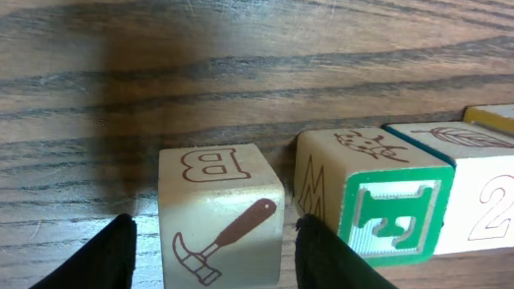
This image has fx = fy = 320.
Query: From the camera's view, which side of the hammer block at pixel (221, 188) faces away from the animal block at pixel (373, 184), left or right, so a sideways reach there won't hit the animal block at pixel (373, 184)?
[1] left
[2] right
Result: [1]
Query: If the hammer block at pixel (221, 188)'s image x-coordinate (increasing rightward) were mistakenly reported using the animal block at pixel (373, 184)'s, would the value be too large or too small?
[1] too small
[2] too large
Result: [2]
